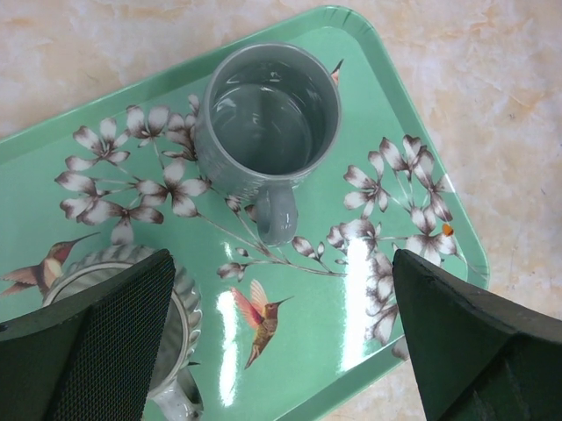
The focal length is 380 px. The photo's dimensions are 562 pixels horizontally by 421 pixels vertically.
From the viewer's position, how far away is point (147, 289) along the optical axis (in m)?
0.12

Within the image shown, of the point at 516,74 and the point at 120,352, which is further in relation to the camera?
the point at 516,74

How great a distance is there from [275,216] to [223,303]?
0.10 metres

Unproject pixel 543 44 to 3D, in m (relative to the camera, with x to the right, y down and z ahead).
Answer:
(0.279, -0.177, 0.397)

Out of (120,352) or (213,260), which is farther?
(213,260)

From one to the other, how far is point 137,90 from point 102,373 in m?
0.26

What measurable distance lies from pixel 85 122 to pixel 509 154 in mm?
395

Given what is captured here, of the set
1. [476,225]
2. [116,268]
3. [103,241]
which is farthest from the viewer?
[476,225]

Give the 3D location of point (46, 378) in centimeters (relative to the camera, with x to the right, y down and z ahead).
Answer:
(-4.3, 3.1, 7.0)

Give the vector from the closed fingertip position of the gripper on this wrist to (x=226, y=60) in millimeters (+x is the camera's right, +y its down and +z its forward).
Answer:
(-35, -113, 89)

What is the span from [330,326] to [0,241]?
0.27m

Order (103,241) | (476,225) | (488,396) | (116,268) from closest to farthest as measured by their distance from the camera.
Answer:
(488,396)
(116,268)
(103,241)
(476,225)

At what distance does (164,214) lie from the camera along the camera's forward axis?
1.000ft

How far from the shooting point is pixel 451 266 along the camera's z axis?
357 millimetres

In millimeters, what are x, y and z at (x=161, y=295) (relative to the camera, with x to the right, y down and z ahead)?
(-42, 30, 133)

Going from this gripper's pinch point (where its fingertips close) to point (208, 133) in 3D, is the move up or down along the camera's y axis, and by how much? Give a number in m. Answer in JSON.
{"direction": "up", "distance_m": 0.067}

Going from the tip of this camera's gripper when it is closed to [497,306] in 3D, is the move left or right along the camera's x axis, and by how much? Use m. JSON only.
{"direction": "right", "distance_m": 0.051}

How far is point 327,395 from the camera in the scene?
1.054 ft

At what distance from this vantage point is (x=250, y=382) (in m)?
0.31

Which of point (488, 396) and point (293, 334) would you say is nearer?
point (488, 396)

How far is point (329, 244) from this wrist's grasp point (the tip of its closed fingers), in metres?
0.19

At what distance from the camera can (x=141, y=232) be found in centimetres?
30.0

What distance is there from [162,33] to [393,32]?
0.21 m

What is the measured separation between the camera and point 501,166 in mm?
379

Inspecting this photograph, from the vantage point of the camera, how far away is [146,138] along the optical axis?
0.31m

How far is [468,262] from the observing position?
0.36 meters

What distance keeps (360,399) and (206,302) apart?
0.538ft
